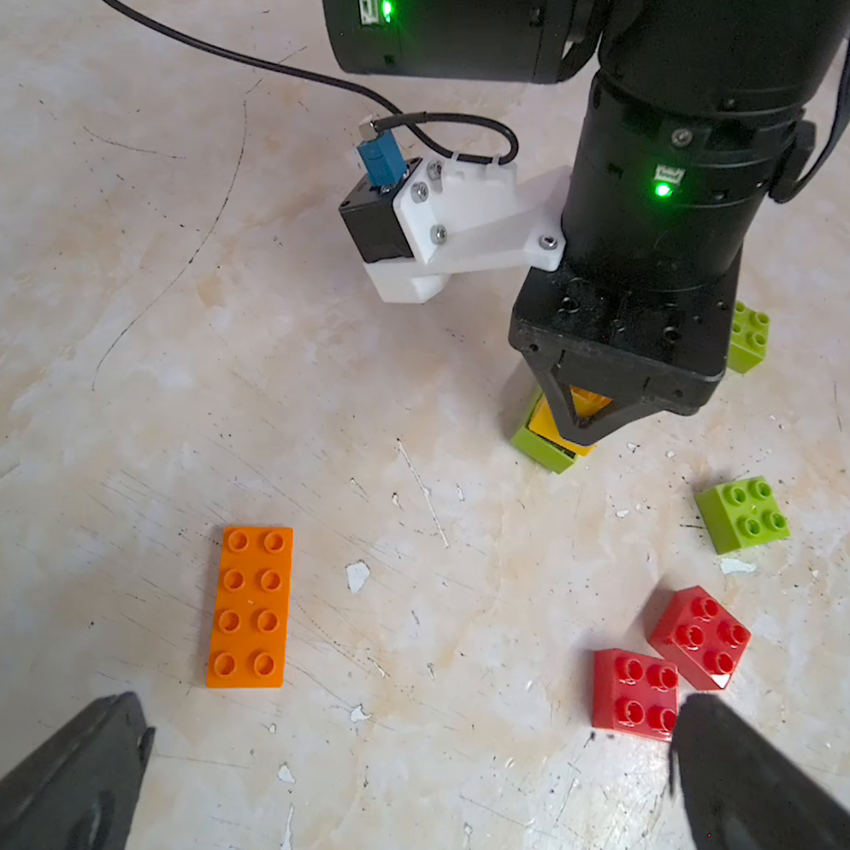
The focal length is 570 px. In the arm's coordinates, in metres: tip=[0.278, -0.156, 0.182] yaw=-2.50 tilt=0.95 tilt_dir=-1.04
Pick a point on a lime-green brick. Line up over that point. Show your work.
Lime-green brick: at (742, 514)
Going straight down, the gripper lands at: (341, 722)
Offset right in the image ≈ 0.206 m
Offset up in the image ≈ 0.090 m
Image right, in the arm's axes = (cos(yaw), sin(yaw)) = (cos(-2.50), sin(-2.50)) = (-0.801, -0.598)
Image up, in the arm's axes = (-sin(yaw), cos(yaw)) = (0.598, -0.801)
Move = offset right * image right + offset up * image up = 0.206 * (-0.801, -0.598) + 0.090 * (0.598, -0.801) = (-0.111, -0.195) m
Target = tip + move = (0.278, -0.156) + (-0.111, -0.195) = (0.167, -0.351) m
Length of the move = sqrt((-0.111)^2 + (-0.195)^2) = 0.224 m
Lined up to begin with (within 0.02 m)? 0.224 >= 0.02, so no
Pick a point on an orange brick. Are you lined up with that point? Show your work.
Orange brick: at (257, 549)
Going straight down, the gripper lands at: (341, 722)
Offset right in the image ≈ -0.040 m
Offset up in the image ≈ 0.066 m
Image right, in the arm's axes = (cos(yaw), sin(yaw)) = (cos(-2.50), sin(-2.50)) = (-0.801, -0.598)
Image up, in the arm's axes = (-sin(yaw), cos(yaw)) = (0.598, -0.801)
Move = offset right * image right + offset up * image up = -0.040 * (-0.801, -0.598) + 0.066 * (0.598, -0.801) = (0.072, -0.029) m
Target = tip + move = (0.278, -0.156) + (0.072, -0.029) = (0.350, -0.185) m
Length of the move = sqrt(0.072^2 + (-0.029)^2) = 0.078 m
Lined up (within 0.02 m)? 0.078 >= 0.02, so no
